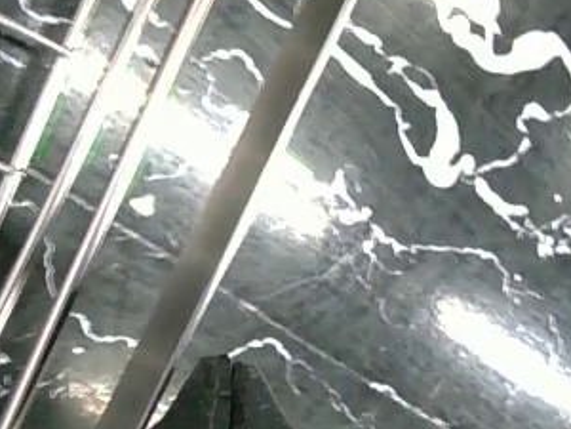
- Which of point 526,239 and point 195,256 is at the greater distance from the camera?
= point 526,239
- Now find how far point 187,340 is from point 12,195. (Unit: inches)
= 2.7
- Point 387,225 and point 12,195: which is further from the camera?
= point 387,225
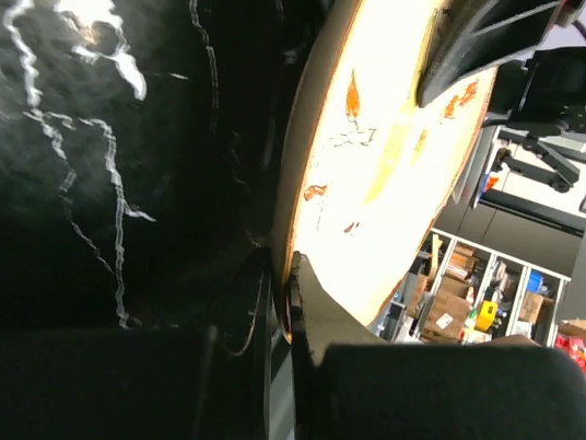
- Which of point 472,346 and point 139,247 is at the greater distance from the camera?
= point 139,247
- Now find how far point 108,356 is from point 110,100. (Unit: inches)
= 2.5
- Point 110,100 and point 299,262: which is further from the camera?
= point 299,262
